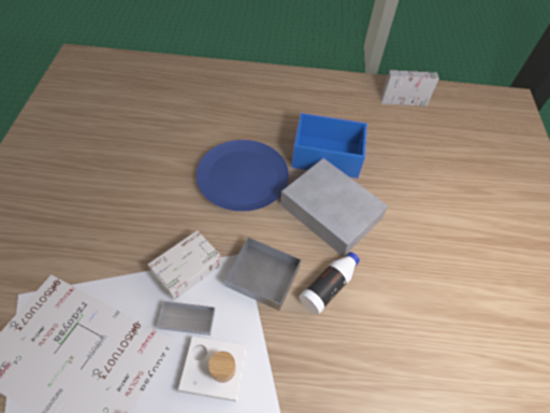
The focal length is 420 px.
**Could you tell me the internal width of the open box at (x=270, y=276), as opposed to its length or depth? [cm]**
around 10.5 centimeters

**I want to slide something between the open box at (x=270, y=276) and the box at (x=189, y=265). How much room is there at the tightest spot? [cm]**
around 2.8 centimeters

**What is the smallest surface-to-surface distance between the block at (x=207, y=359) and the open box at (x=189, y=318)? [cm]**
around 1.2 centimeters

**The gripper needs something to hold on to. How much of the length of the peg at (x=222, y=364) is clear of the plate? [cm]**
around 3.3 centimeters

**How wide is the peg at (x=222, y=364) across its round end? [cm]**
around 4.6 centimeters

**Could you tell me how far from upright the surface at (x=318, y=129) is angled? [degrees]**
around 0°

